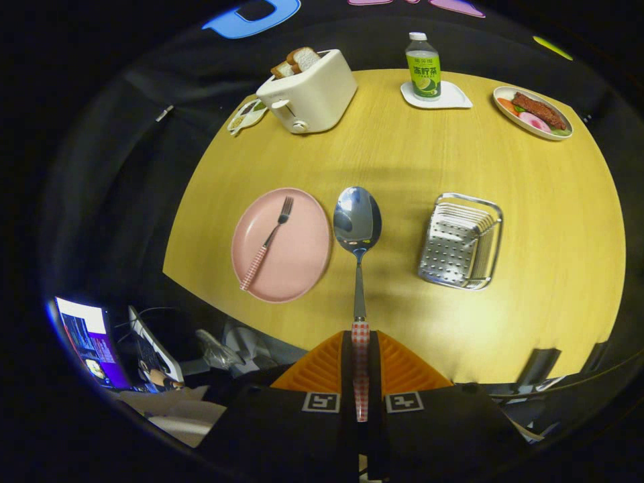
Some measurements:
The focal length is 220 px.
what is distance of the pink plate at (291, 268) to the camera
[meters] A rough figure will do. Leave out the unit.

0.35

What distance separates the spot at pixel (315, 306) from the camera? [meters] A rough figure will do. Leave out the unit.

0.33

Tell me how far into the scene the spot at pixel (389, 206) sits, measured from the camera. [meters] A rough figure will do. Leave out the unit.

0.32

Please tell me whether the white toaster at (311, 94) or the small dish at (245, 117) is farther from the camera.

small dish

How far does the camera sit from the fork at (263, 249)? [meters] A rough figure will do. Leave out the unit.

0.37

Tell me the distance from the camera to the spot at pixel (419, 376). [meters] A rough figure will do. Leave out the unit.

0.08

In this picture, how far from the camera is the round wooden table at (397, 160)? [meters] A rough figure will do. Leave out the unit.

0.33

